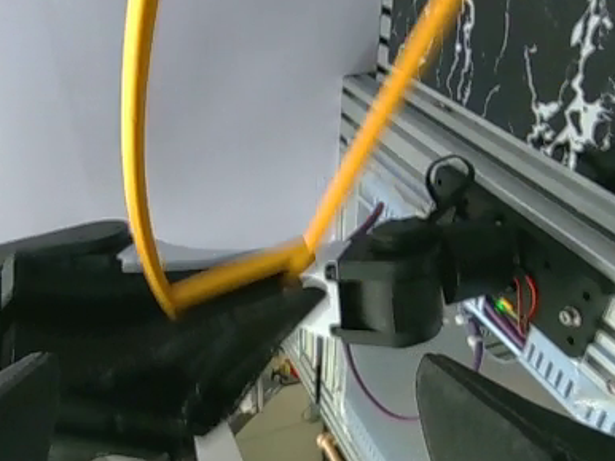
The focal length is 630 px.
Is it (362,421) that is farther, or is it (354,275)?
(362,421)

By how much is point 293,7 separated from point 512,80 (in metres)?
0.277

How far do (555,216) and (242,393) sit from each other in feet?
0.983

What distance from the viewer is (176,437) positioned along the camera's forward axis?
0.247 metres

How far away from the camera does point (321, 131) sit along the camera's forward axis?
764 mm

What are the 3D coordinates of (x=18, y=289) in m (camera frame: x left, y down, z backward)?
(0.109, 0.022, -0.224)

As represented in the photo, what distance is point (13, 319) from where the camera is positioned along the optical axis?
0.226m

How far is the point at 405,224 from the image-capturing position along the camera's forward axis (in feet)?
1.504

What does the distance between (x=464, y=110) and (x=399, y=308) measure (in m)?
0.200

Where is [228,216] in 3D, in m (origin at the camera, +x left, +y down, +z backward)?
(0.098, -0.017, -0.770)

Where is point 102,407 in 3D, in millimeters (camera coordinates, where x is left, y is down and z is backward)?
(77, 66, -223)

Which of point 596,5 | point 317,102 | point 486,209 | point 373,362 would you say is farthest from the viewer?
point 373,362

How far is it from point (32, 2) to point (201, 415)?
0.472 metres

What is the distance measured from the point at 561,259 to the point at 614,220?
0.049m

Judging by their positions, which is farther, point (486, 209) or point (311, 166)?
point (311, 166)

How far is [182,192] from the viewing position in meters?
0.727

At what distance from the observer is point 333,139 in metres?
0.778

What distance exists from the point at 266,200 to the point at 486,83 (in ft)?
1.114

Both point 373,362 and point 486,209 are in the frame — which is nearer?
point 486,209

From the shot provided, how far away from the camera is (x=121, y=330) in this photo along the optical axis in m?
0.239

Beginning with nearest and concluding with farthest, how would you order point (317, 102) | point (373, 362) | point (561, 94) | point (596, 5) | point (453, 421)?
point (453, 421) → point (596, 5) → point (561, 94) → point (317, 102) → point (373, 362)

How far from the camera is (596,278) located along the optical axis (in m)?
0.434

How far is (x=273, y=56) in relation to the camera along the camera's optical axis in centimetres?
69.0
